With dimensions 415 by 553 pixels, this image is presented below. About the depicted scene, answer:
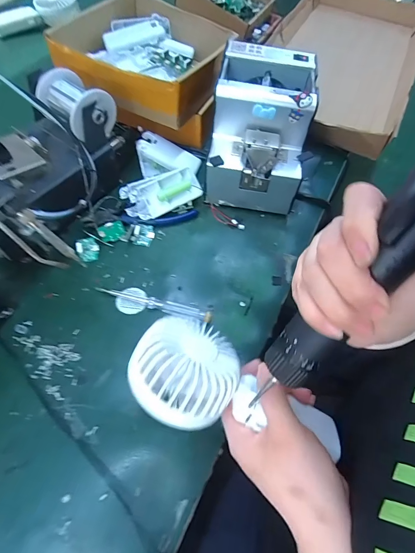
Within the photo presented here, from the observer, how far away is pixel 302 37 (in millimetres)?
791

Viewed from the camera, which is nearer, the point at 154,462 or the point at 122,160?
the point at 154,462

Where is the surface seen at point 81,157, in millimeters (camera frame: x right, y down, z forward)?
(-155, -150, 400)

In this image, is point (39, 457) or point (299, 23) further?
point (299, 23)

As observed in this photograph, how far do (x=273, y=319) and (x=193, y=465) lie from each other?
0.174 m

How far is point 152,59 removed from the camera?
18.17 inches

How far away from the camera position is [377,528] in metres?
0.202

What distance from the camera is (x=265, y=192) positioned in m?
0.425

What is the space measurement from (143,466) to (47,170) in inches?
13.49

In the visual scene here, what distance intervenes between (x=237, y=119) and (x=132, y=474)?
1.332 feet

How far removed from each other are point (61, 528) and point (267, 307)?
280 millimetres

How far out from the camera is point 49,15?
25.94 inches

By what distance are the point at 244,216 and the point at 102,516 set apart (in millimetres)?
362

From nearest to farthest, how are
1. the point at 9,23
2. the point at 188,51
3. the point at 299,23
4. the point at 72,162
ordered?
the point at 72,162
the point at 188,51
the point at 9,23
the point at 299,23

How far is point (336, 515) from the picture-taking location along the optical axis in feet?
0.723

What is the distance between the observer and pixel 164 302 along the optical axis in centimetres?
39.2

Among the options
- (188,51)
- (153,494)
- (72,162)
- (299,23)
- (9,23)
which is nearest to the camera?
(153,494)

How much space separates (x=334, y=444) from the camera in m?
0.278

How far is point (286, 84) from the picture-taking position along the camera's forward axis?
0.422 metres

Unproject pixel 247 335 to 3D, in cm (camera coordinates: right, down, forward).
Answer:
(4.9, 6.7, 38.7)

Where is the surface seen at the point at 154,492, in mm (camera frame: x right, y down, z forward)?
(-47, 193, 316)

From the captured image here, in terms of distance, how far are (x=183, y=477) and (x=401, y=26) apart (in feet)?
3.529

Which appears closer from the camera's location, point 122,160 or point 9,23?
point 122,160
